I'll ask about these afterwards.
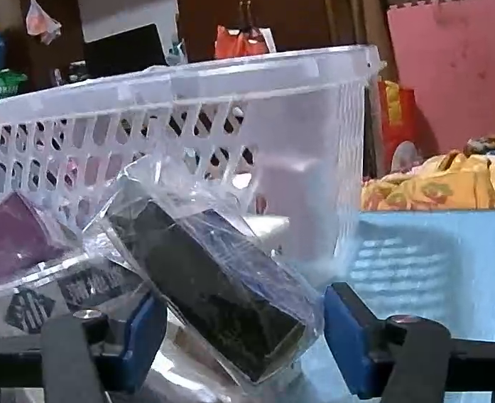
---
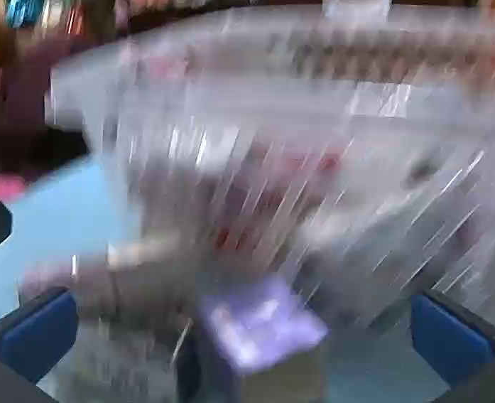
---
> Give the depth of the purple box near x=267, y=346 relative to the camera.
186mm.
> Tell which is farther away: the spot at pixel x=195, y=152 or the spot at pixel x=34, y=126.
The spot at pixel x=34, y=126.
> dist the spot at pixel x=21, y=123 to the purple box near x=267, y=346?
1188mm.
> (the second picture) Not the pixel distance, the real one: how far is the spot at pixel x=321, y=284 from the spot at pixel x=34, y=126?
1132mm.
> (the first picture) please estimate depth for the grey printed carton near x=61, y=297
203mm.
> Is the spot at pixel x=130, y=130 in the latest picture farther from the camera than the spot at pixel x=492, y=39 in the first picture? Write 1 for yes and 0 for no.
0
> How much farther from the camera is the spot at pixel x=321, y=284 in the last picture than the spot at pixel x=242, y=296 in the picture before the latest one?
97mm.
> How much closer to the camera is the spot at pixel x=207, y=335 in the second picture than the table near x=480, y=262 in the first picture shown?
92mm.
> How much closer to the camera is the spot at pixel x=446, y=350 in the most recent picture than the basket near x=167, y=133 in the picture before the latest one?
161mm.
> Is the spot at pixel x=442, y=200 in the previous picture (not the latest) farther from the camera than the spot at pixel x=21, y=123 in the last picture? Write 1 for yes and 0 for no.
0
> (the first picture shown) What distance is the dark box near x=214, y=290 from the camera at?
131mm.
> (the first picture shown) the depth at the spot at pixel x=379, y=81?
2513mm.
